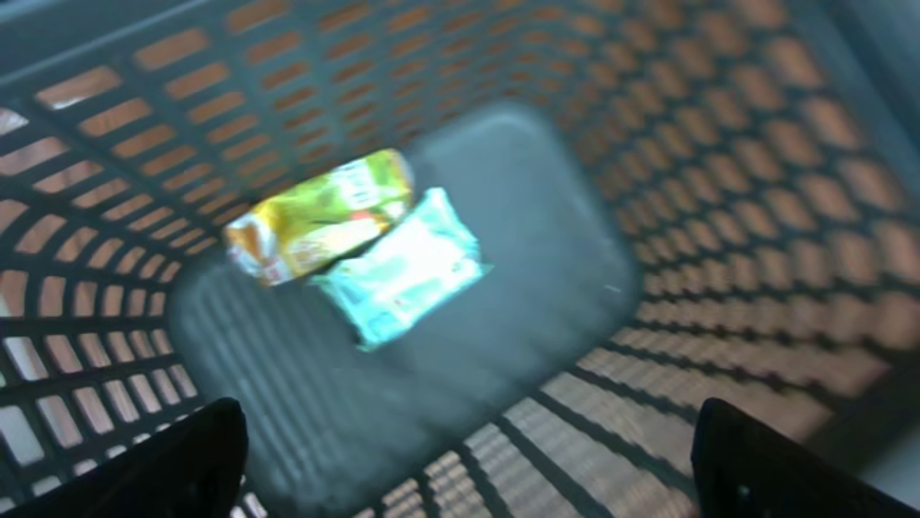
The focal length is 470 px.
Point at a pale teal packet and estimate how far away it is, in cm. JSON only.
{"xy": [404, 266], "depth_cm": 36.0}
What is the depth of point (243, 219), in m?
0.32
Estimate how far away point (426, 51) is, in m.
0.28
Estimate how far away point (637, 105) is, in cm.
32.6
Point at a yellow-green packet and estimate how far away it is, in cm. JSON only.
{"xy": [319, 215], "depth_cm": 34.1}
